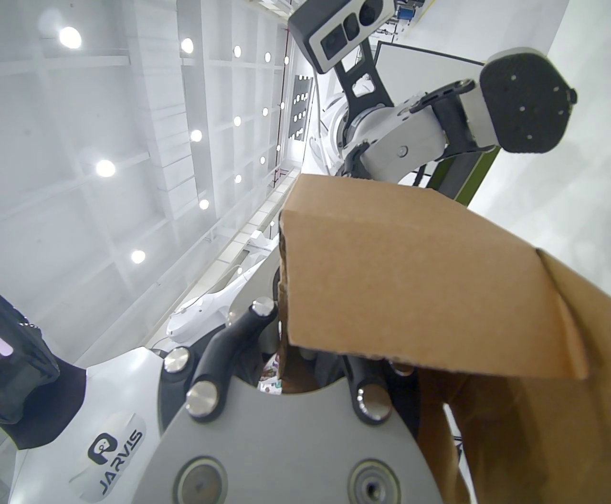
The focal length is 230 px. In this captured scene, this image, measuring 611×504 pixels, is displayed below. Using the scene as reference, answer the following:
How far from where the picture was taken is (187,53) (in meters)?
3.68

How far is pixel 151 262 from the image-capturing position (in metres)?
4.16

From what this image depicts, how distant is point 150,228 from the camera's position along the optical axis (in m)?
4.01

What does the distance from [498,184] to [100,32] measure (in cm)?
442.4

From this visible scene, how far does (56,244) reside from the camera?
8.976 feet

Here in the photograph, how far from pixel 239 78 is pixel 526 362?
5.85 metres

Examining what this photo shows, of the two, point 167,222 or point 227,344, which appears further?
point 167,222

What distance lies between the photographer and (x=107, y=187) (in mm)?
3223

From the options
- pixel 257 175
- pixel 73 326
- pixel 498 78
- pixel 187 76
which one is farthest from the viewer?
pixel 257 175

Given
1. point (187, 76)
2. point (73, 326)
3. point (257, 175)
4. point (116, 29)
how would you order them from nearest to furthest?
point (116, 29) → point (73, 326) → point (187, 76) → point (257, 175)

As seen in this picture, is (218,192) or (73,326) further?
(218,192)

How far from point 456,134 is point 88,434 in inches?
20.09

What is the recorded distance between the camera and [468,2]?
1552mm

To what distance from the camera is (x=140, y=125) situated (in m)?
3.49

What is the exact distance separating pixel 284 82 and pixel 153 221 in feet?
15.62

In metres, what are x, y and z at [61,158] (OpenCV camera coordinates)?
(-2.981, -0.973, 2.592)

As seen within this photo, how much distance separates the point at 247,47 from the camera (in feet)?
14.80

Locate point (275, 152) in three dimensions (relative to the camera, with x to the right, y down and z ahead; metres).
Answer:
(-0.729, -2.469, 6.597)

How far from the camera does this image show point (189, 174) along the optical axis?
14.650 ft

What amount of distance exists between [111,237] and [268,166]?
13.783 ft

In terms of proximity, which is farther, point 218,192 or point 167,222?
point 218,192

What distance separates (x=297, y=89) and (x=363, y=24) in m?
6.82

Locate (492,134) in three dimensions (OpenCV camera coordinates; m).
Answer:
(0.117, -0.062, 0.129)
